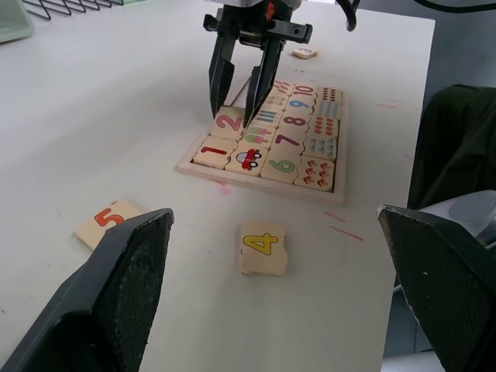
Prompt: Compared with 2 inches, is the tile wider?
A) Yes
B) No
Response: B) No

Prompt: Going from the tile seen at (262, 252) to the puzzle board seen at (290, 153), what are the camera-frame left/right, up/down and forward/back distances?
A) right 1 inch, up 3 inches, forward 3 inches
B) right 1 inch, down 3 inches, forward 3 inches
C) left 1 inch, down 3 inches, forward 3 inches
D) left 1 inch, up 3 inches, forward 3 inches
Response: A) right 1 inch, up 3 inches, forward 3 inches

